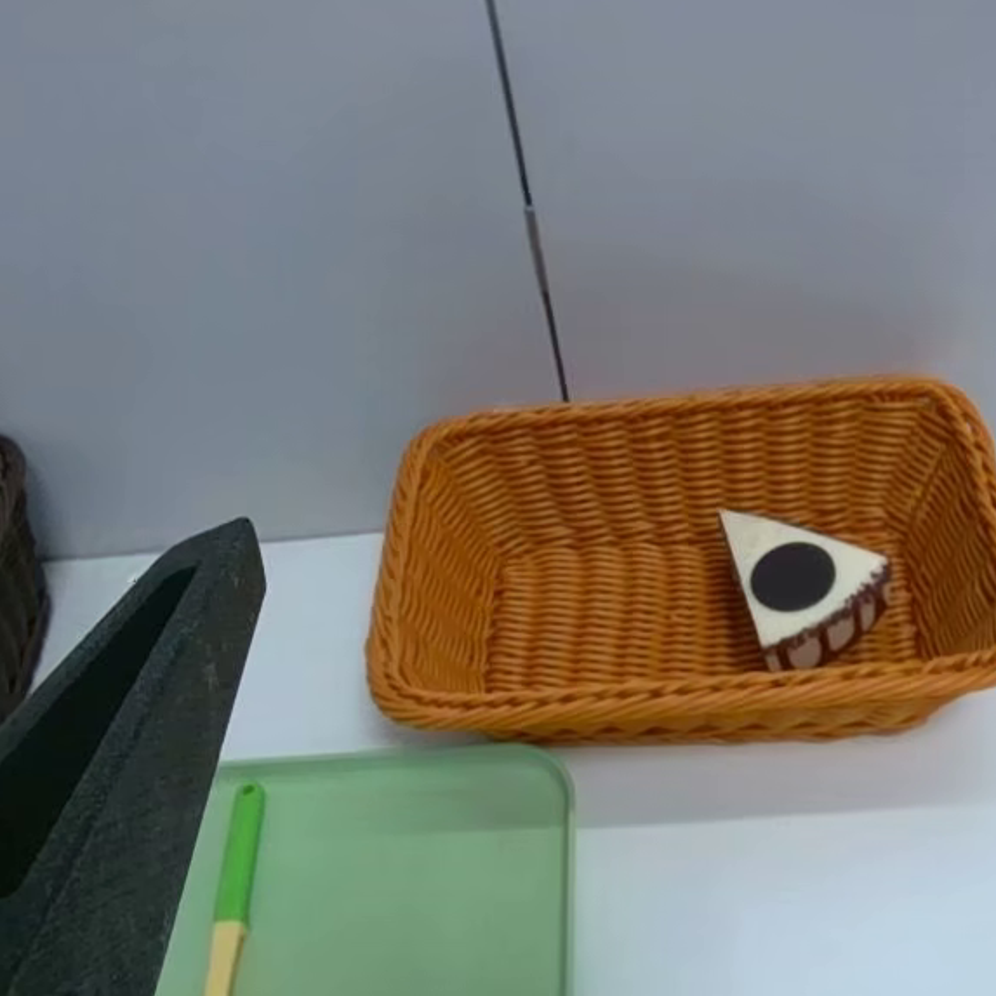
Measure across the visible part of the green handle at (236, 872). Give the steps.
Physical size ≈ 7.0 cm
Edge pixels: (229, 920), (250, 783)
Apparent size = √((250 − 229)² + (920 − 783)²) = 139 px
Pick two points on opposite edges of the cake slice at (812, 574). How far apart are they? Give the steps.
Physical size ≈ 6.7 cm
Edge pixels: (745, 595), (881, 554)
Apparent size = √((881 − 745)² + (595 − 554)²) = 142 px
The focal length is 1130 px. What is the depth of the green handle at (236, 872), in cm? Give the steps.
Depth = focal length × physical size ÷ apparent size = 1130 × 7.0 ÷ 139 = 56.9 cm
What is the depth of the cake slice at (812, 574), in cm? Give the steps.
Depth = focal length × physical size ÷ apparent size = 1130 × 6.7 ÷ 142 = 53.3 cm
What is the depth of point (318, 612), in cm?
65.7
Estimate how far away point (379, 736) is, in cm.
59.4
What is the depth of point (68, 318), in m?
0.57
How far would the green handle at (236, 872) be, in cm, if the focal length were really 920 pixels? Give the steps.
Depth = focal length × physical size ÷ apparent size = 920 × 7.0 ÷ 139 = 46.3 cm
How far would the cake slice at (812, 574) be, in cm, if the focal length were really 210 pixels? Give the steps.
Depth = focal length × physical size ÷ apparent size = 210 × 6.7 ÷ 142 = 9.9 cm
